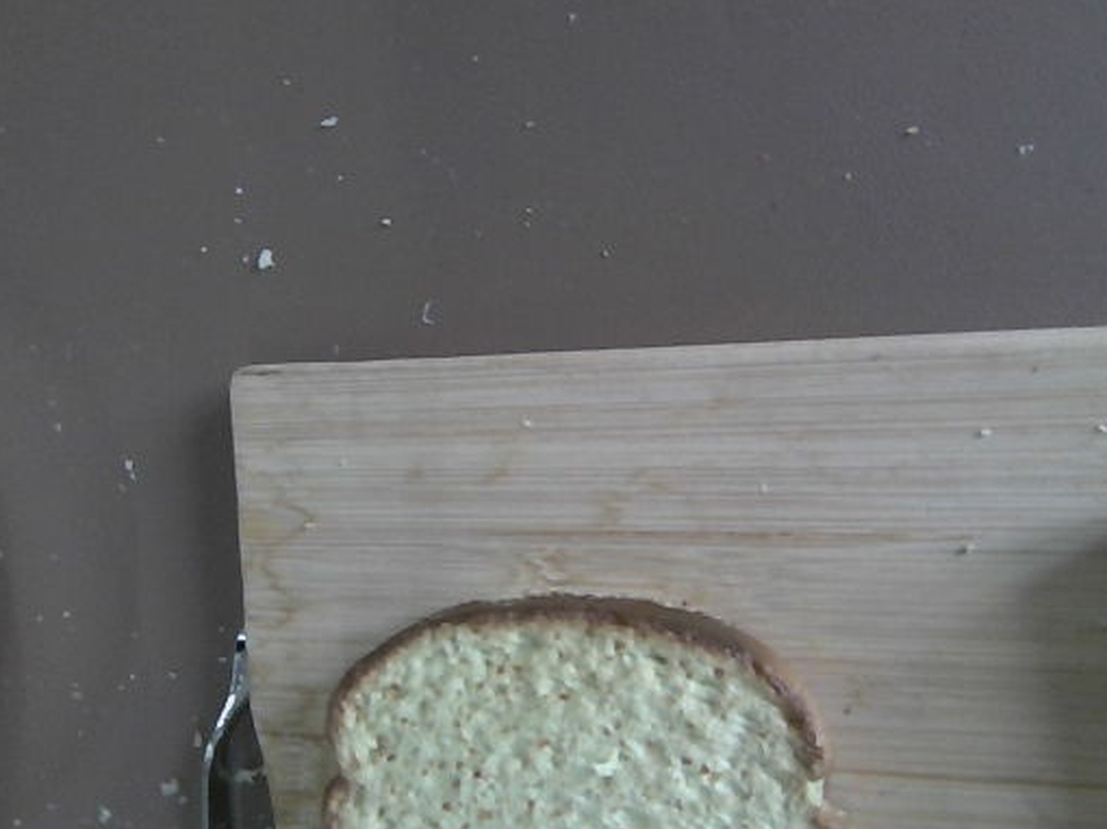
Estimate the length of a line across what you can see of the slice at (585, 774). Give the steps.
True span ≈ 9.9 cm
Edges: (341, 774), (823, 774)
Apparent span = 823 − 341 = 482 px
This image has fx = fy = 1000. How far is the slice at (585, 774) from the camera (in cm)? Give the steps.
Distance from the camera = focal length × true span / apparent span = 1000 × 9.9 / 482 = 20.5 cm
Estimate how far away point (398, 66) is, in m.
0.235
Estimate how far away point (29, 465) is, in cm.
26.7
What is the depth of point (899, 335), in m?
0.211
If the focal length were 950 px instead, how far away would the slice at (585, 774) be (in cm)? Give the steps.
Distance from the camera = focal length × true span / apparent span = 950 × 9.9 / 482 = 19.5 cm
